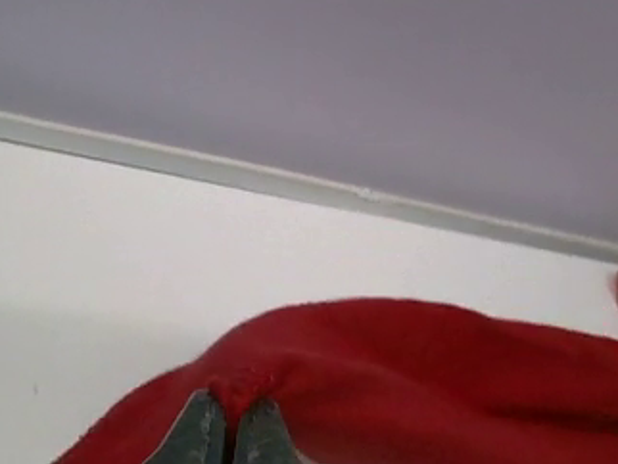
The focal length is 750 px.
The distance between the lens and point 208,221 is 73.4 centimetres.
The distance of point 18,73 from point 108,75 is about 8.2 centimetres.
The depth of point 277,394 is 14.4 centimetres.
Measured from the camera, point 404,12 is 65.4 centimetres away.
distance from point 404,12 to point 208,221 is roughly 25.9 centimetres
